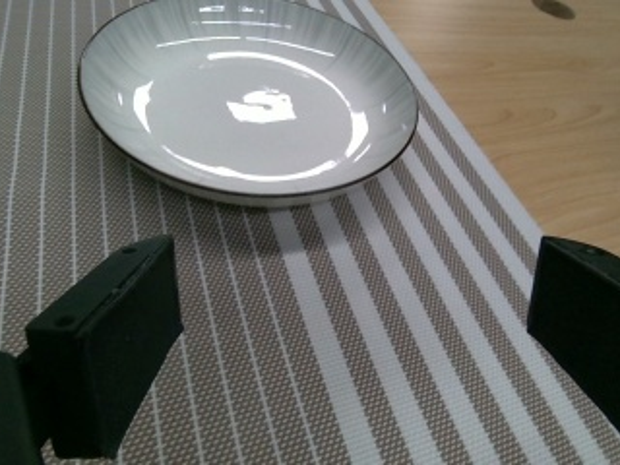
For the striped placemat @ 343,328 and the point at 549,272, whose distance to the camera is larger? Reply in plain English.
Comparing the striped placemat @ 343,328 with the point at 549,272, the object at greater depth is the striped placemat @ 343,328.
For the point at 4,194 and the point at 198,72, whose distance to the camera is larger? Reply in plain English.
Comparing the point at 4,194 with the point at 198,72, the object at greater depth is the point at 198,72.
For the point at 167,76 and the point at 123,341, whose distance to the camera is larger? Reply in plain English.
Comparing the point at 167,76 with the point at 123,341, the object at greater depth is the point at 167,76.
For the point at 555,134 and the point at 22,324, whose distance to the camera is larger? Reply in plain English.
Comparing the point at 555,134 with the point at 22,324, the object at greater depth is the point at 555,134.
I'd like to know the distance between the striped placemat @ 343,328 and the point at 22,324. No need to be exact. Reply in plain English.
A string stretched from the striped placemat @ 343,328 to the point at 22,324 would measure 0.13 m.
